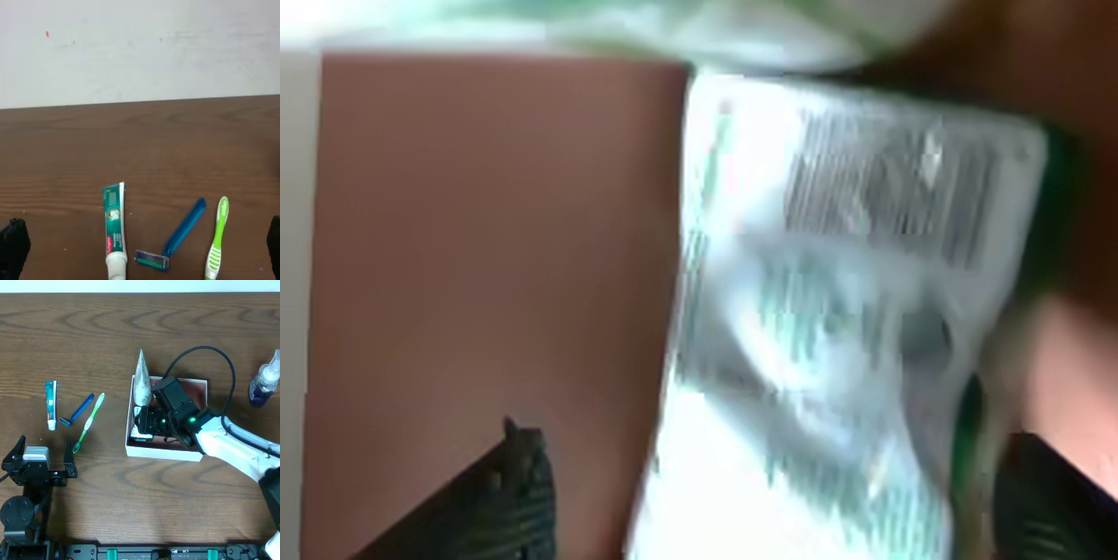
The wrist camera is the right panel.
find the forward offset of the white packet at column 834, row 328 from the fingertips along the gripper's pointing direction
0.022 m
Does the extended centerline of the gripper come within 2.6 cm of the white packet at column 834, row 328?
yes
